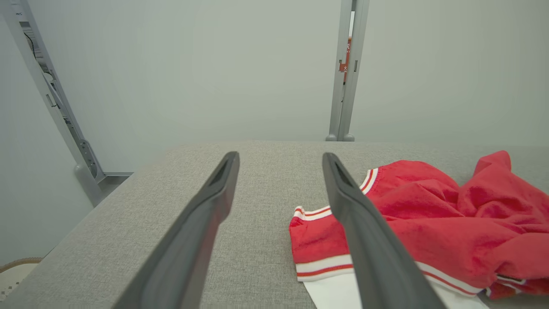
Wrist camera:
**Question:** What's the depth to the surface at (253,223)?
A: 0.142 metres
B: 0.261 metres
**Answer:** B: 0.261 metres

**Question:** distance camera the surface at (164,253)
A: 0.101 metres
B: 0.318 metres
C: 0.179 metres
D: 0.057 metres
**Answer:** D: 0.057 metres

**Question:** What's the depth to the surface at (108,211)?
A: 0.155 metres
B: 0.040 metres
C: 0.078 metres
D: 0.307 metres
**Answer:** D: 0.307 metres

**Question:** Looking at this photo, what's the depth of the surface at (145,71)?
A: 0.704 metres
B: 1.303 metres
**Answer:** A: 0.704 metres

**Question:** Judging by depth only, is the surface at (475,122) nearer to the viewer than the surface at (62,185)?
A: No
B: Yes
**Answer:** A: No

